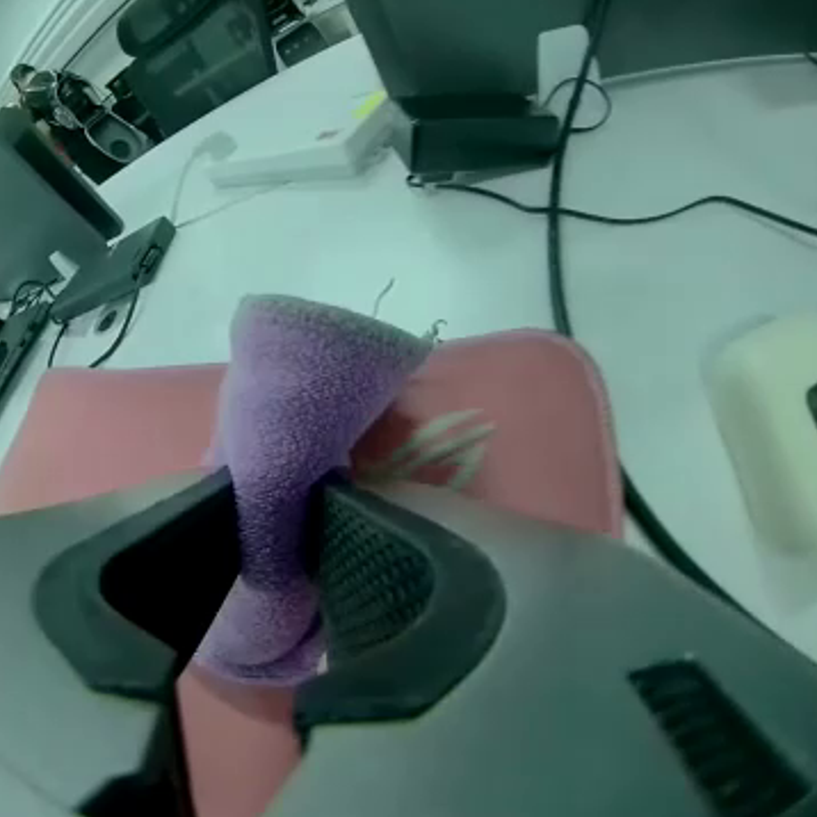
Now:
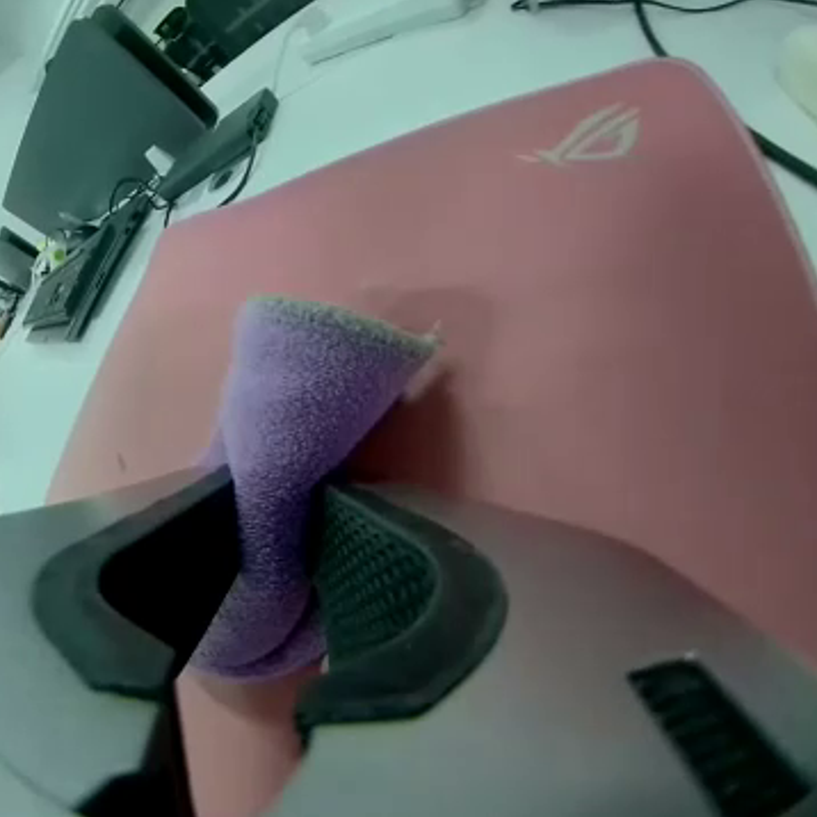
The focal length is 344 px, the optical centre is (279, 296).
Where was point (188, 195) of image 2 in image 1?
[78, 322]
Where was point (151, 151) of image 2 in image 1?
[55, 256]
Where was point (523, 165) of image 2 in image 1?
hidden
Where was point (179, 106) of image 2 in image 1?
[78, 220]
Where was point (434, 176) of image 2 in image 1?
hidden
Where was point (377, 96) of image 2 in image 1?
[251, 274]
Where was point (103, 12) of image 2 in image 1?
[5, 115]
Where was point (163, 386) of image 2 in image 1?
hidden
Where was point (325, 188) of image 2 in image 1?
[173, 400]
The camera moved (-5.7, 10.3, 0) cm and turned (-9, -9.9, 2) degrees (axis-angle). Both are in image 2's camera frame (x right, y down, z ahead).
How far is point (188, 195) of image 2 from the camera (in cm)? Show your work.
In image 1: (78, 322)
Lens distortion: too large to triangulate
Depth ≈ 42.7 cm
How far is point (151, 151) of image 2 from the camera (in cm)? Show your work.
In image 1: (55, 256)
Lens distortion: too large to triangulate
Depth ≈ 51.1 cm
